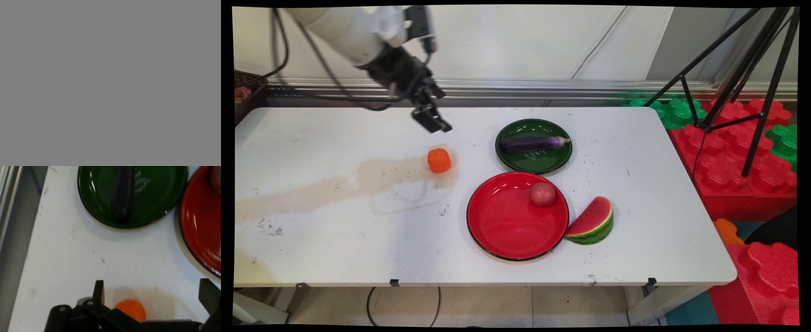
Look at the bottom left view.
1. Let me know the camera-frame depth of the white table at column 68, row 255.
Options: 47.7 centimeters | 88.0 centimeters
47.7 centimeters
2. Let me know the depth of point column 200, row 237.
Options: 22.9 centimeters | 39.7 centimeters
39.7 centimeters
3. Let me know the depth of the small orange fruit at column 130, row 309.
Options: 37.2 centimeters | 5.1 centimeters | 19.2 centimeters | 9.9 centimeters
37.2 centimeters
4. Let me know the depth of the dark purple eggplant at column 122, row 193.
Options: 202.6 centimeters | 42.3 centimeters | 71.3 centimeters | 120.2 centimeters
42.3 centimeters
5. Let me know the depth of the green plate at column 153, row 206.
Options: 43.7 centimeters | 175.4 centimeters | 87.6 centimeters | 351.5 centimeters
43.7 centimeters
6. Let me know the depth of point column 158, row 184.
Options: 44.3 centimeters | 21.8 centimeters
44.3 centimeters
